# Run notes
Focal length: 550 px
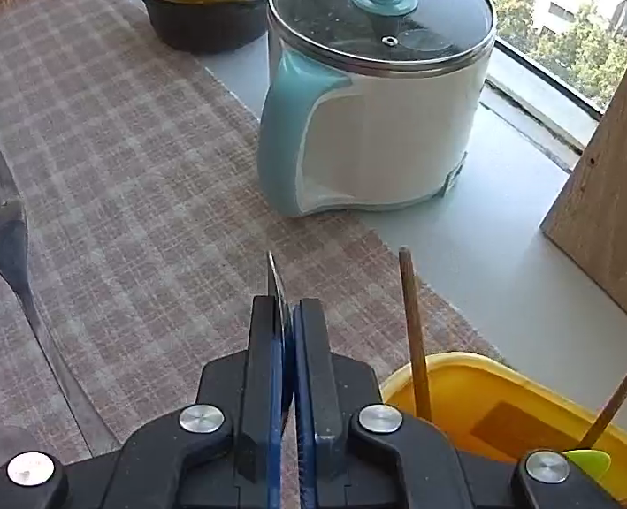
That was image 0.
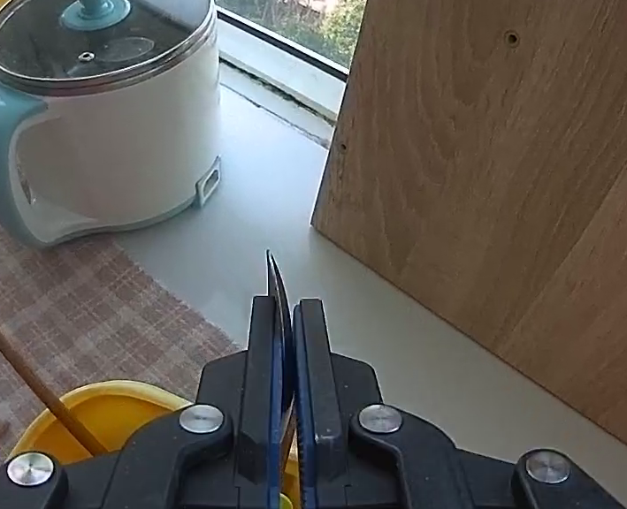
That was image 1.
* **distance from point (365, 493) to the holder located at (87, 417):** 6.4 inches
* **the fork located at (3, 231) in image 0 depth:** 6.6 inches
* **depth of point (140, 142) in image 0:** 18.7 inches
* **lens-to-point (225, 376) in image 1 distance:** 4.0 inches
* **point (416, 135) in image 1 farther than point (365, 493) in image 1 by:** 9.7 inches
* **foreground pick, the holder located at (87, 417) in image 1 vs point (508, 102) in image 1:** the holder located at (87, 417) in image 1
